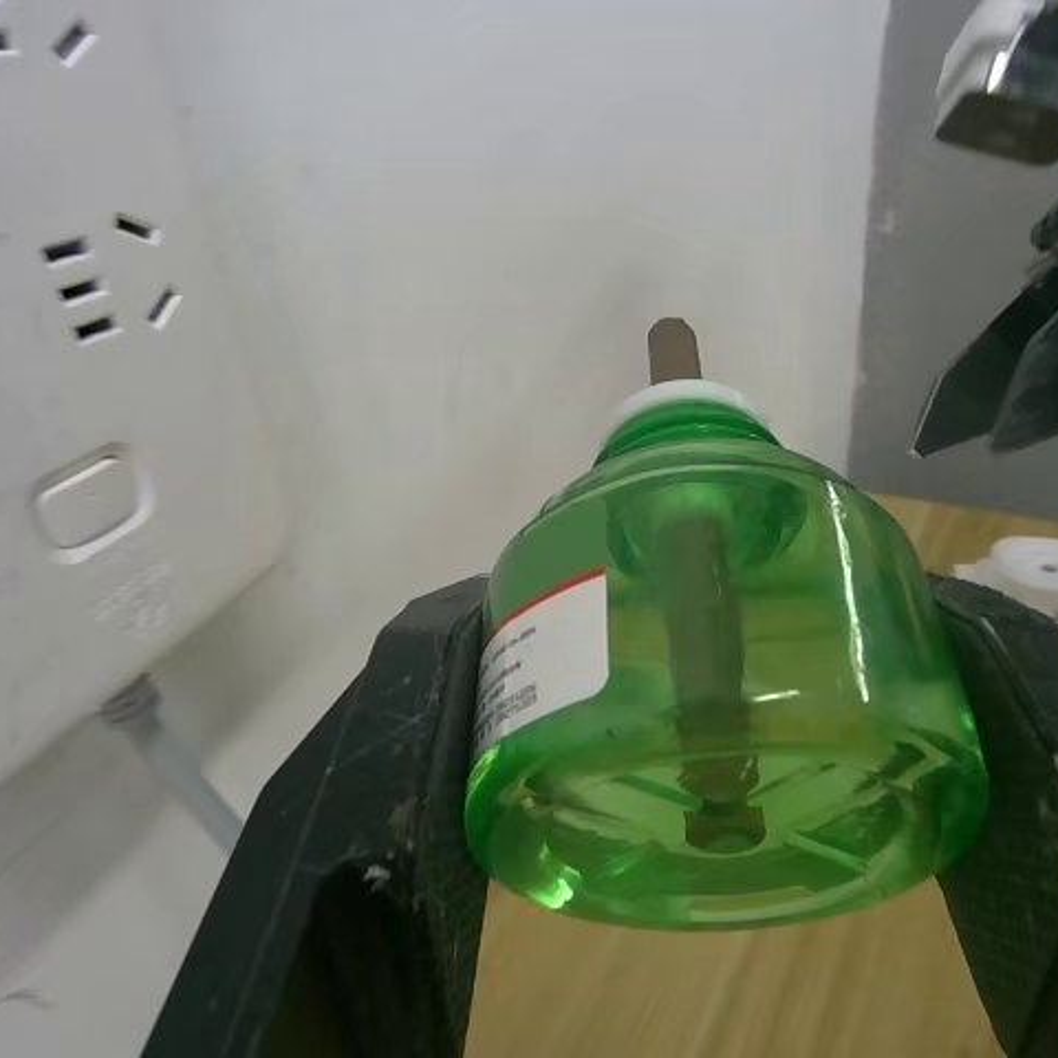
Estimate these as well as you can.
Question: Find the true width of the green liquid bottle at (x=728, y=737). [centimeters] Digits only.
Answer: 4

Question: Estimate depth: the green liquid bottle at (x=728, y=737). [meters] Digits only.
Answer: 0.06

